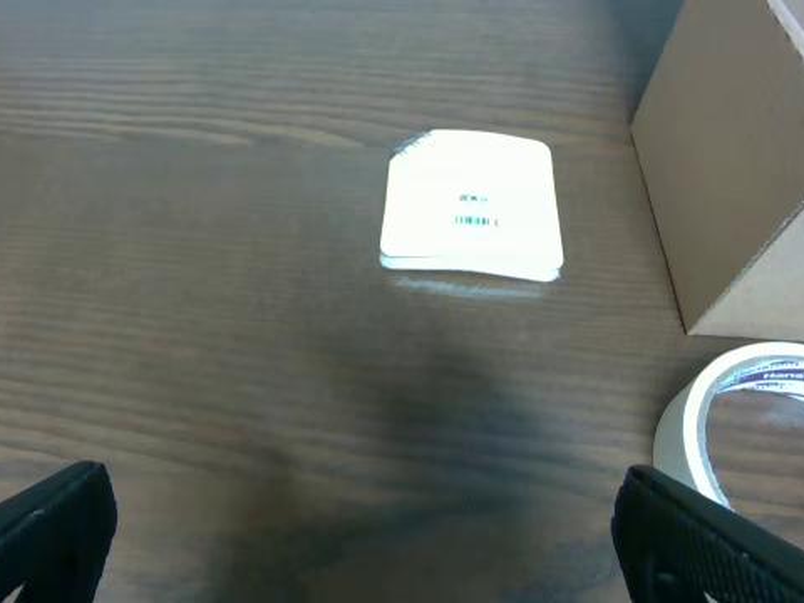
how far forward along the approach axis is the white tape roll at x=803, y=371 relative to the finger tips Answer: It's 9.1 cm.
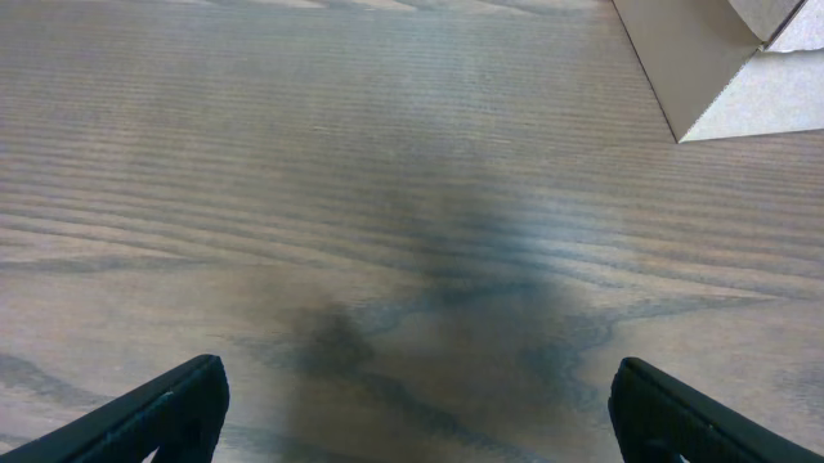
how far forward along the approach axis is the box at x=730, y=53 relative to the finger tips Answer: It's 12.2 cm.
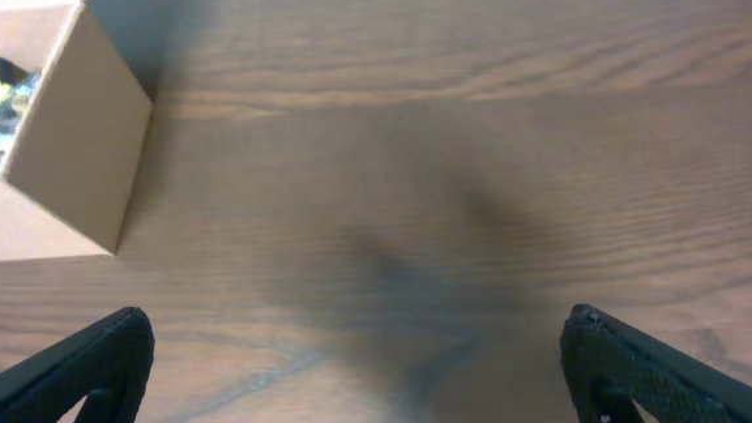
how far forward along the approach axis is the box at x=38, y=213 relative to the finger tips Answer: It's 12.7 cm.
